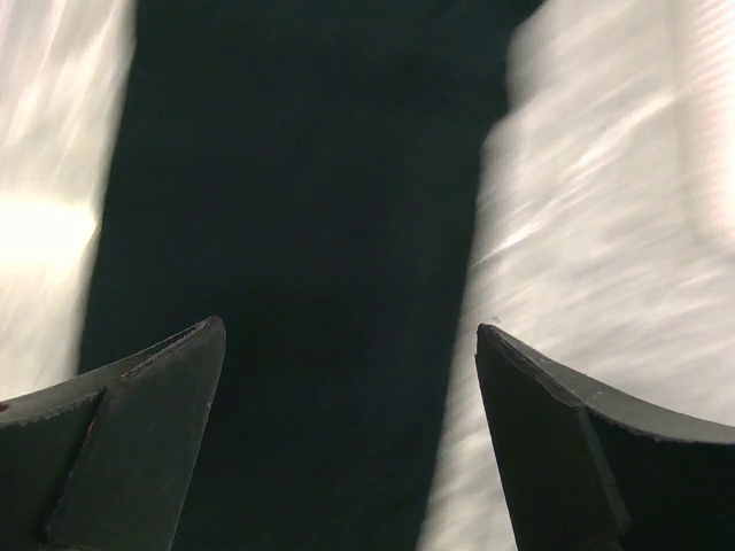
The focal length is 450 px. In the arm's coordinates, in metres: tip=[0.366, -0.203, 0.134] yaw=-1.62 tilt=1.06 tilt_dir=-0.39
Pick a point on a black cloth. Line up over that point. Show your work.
Black cloth: at (292, 189)
Going straight down, the gripper lands at: (253, 324)
Error right in the image: about 0.018 m
Error up in the image: about 0.076 m
Image right, in the arm's axes = (cos(yaw), sin(yaw)) = (cos(-1.62), sin(-1.62)) = (-0.049, -0.999)
Image up, in the arm's axes = (-sin(yaw), cos(yaw)) = (0.999, -0.049)
Move = error right * image right + error up * image up = 0.018 * (-0.049, -0.999) + 0.076 * (0.999, -0.049) = (0.075, -0.022) m
Goal = tip + move = (0.366, -0.203) + (0.075, -0.022) = (0.441, -0.225) m
Length of the move = sqrt(0.075^2 + (-0.022)^2) = 0.078 m
Already lined up (within 0.02 m)? 0.078 >= 0.02, so no
